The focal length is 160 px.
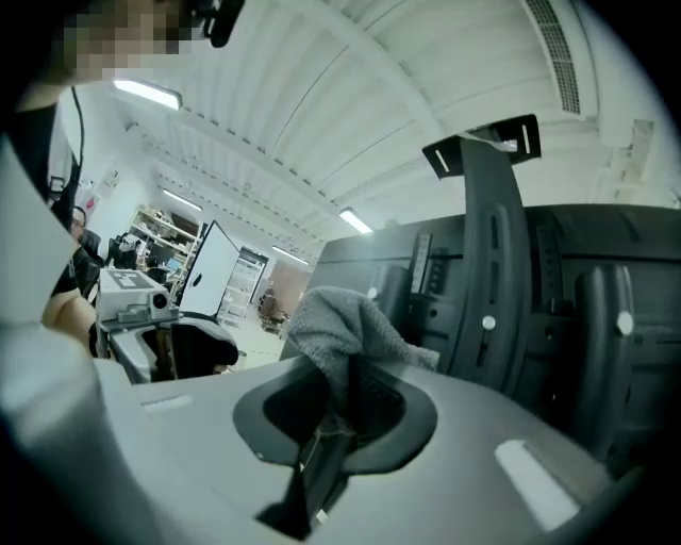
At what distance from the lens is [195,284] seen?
964 millimetres

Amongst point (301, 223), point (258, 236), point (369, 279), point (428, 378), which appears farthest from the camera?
point (258, 236)

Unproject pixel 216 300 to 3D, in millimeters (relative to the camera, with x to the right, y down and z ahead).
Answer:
(-1421, 316, 1546)

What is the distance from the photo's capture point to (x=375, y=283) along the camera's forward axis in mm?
189

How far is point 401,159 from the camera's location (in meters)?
1.314

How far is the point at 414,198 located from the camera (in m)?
1.728

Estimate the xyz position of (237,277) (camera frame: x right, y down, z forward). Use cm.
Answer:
(-287.8, 12.1, 400.8)

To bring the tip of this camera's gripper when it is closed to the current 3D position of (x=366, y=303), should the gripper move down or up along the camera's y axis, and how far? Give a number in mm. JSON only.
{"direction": "up", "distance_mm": 32}

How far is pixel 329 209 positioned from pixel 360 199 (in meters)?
0.503

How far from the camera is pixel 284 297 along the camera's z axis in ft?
17.552

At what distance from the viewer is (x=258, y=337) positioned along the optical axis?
12.410 feet

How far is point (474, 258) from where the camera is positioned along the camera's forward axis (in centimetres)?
15.2

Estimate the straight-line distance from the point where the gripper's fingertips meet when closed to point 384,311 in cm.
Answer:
8.4

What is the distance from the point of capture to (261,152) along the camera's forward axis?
165.5 cm

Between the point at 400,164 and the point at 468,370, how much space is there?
1.787 metres

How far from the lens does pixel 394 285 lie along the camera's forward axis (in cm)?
17.7

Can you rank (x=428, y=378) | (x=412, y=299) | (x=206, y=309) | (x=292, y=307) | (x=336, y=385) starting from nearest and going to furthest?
(x=428, y=378)
(x=336, y=385)
(x=412, y=299)
(x=206, y=309)
(x=292, y=307)

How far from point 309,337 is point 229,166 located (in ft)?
10.431

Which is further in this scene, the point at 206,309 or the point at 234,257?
the point at 234,257

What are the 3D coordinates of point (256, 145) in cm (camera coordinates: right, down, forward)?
(-105.8, -159.6, 155.9)

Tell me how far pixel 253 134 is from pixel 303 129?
69.4cm

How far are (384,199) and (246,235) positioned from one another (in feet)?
13.253

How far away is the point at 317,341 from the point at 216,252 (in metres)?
1.556

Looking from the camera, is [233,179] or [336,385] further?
[233,179]

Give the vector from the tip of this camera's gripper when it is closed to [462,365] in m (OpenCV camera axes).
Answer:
(0.123, 0.036, 0.014)

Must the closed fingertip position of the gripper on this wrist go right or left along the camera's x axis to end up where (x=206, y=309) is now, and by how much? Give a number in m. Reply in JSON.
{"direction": "left", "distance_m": 1.353}

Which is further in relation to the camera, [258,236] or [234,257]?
[258,236]
